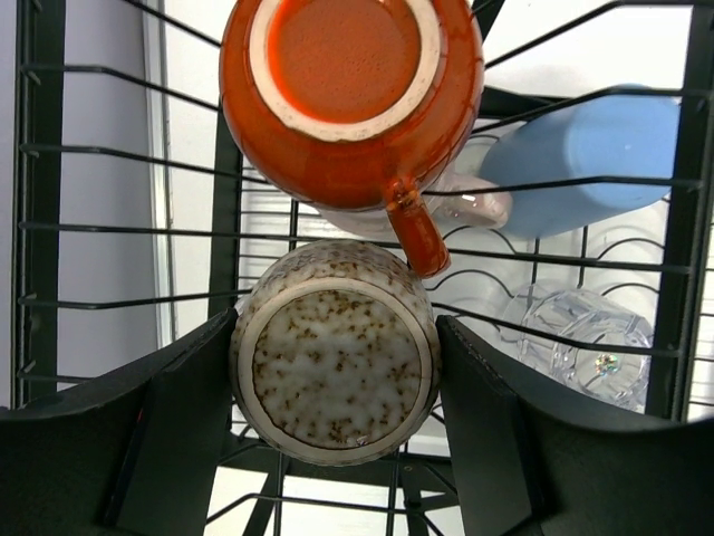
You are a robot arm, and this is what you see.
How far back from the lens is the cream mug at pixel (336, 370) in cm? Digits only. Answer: 12.7
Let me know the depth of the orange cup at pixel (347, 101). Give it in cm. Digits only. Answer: 11.6
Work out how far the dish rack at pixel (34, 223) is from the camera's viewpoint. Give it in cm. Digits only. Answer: 13.4
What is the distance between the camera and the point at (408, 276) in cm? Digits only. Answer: 14.0
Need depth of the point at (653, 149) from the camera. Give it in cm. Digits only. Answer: 20.8
